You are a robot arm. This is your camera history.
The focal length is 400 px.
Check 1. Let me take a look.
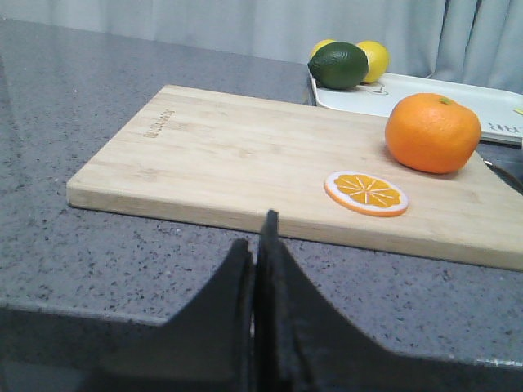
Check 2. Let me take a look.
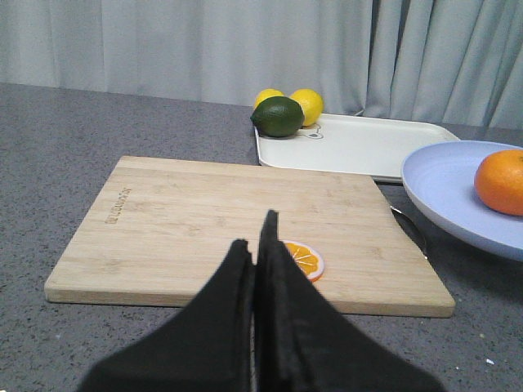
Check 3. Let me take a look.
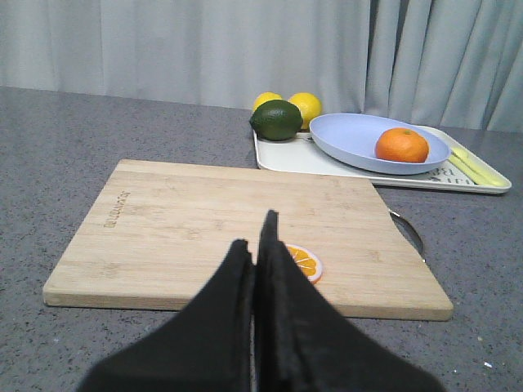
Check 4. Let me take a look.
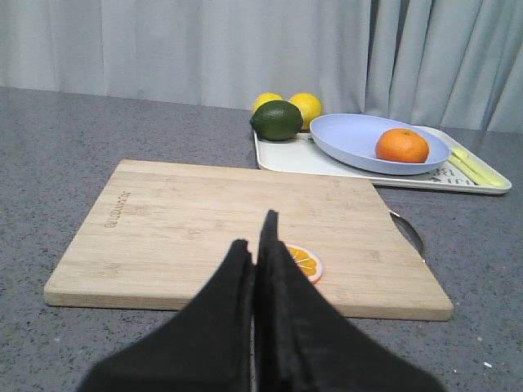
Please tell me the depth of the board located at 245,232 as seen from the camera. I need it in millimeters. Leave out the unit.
402
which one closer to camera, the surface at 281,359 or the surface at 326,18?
surface at 281,359
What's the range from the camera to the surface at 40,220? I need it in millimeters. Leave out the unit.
409
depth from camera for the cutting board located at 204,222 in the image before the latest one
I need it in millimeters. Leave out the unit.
409
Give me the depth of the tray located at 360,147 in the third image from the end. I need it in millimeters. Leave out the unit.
681
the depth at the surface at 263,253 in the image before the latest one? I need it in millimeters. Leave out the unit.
118
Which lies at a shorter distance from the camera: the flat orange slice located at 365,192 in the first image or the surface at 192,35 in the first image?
flat orange slice located at 365,192 in the first image
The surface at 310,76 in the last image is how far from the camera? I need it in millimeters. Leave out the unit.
815
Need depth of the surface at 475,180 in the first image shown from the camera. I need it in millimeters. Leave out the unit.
341
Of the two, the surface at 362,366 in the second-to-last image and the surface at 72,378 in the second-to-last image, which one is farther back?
surface at 72,378 in the second-to-last image
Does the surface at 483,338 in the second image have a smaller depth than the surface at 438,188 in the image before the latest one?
Yes
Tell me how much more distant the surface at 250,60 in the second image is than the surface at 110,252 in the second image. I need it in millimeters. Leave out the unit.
451
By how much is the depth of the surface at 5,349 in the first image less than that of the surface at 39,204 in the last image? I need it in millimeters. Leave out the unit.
243
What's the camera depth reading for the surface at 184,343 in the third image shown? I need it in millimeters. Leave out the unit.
66
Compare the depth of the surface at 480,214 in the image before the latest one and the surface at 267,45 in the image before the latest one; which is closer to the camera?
surface at 480,214 in the image before the latest one
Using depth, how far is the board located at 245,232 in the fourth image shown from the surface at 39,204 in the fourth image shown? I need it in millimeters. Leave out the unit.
226
